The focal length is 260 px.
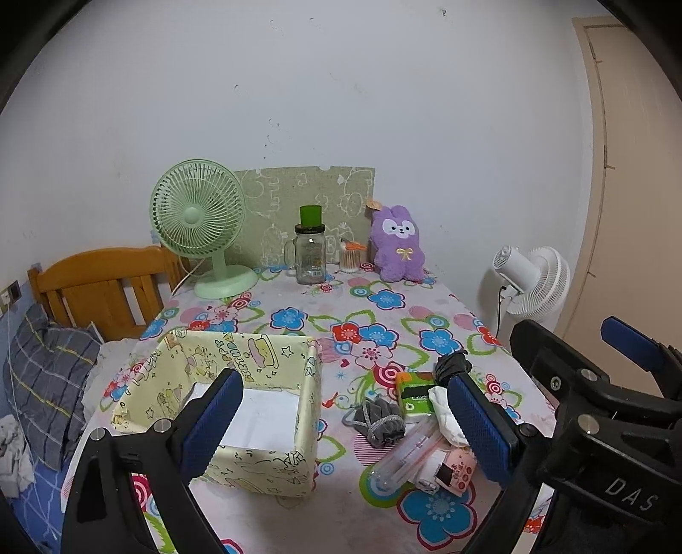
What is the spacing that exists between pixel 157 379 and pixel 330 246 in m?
0.60

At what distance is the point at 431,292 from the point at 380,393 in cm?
35.7

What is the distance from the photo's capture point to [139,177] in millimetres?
550

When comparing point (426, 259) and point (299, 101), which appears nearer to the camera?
point (299, 101)

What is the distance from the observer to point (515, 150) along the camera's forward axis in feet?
2.20

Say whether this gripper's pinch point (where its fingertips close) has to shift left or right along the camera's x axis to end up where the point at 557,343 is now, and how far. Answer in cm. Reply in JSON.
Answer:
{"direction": "right", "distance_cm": 8.3}

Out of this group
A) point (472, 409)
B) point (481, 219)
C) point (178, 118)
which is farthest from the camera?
point (481, 219)

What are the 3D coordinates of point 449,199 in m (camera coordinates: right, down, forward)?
(0.333, -0.312, 0.742)

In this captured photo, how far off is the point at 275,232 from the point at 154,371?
551mm

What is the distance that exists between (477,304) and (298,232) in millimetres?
755

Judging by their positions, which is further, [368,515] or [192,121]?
[192,121]

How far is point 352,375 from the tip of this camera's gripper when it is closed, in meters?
0.26

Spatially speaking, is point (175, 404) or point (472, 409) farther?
point (175, 404)

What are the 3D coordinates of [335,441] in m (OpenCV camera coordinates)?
(-0.009, 0.169, 0.277)

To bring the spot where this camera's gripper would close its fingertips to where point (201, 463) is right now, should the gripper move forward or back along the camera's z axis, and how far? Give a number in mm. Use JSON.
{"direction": "back", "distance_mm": 63}

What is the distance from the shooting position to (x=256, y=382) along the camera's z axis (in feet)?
1.06

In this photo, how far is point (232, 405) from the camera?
0.336 feet

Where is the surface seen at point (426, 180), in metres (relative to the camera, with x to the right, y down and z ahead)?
(0.250, -0.352, 0.707)

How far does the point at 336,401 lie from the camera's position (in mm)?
333

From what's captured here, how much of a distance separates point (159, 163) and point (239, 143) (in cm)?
25.9

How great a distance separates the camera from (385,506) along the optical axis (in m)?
0.20

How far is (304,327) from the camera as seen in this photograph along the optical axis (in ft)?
1.60

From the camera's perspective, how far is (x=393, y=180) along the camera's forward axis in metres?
0.70

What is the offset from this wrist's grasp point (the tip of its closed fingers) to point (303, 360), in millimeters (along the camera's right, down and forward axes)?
(-48, 40, 177)

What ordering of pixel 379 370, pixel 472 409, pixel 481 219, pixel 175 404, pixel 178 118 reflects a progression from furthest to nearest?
pixel 481 219 > pixel 178 118 > pixel 379 370 > pixel 175 404 > pixel 472 409

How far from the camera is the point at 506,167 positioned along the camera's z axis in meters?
0.70

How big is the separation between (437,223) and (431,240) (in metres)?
0.06
